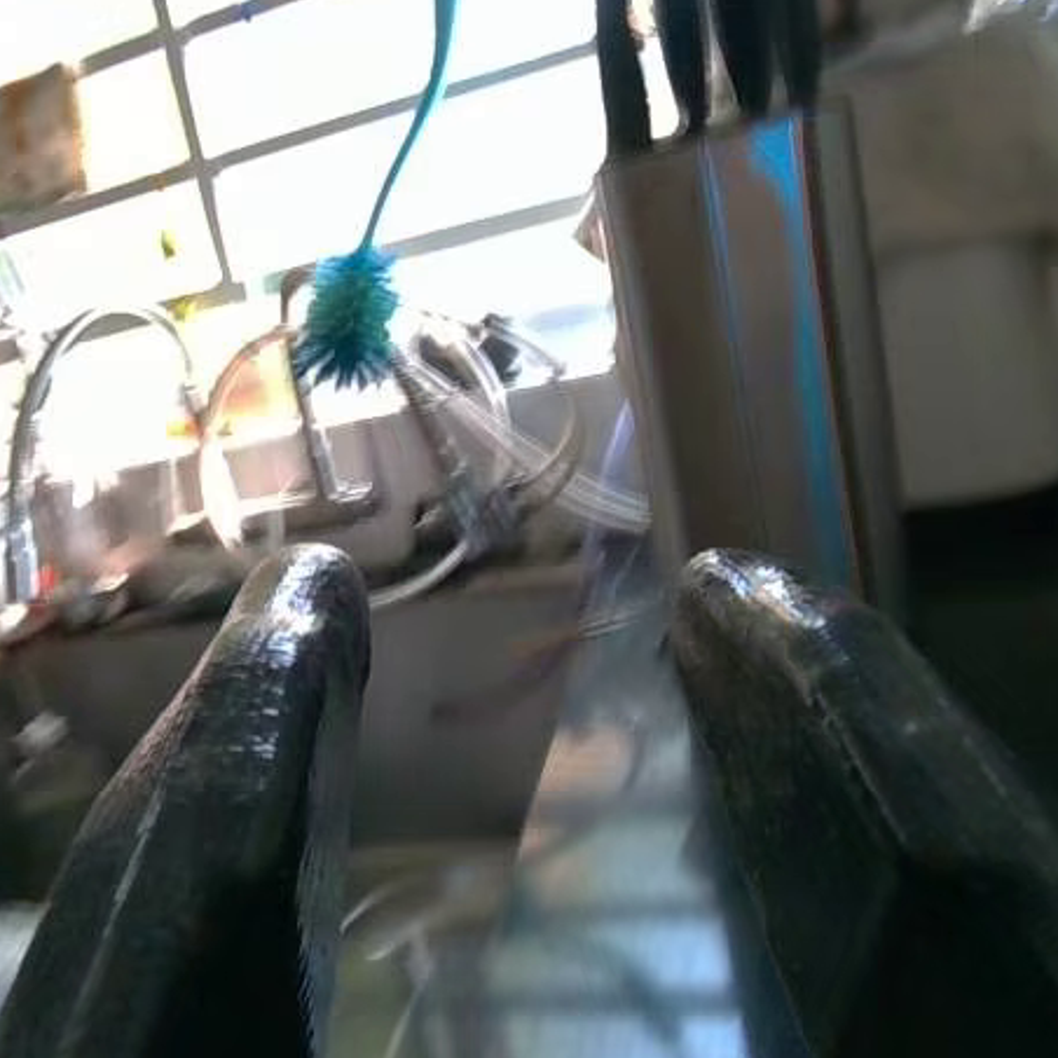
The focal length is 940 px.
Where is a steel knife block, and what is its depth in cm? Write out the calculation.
Position in the image: (747, 354)
Edges: (627, 391), (882, 357)
Size in the image = sqrt((882 - 627)^2 + (391 - 357)^2) = 257 px
True size: about 10.2 cm
Distance = focal length * true size / size in the image = 940 * 10.2 / 257 = 37.3 cm
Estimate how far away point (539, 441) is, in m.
0.698
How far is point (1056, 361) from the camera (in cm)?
49.7
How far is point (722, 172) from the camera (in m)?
0.360
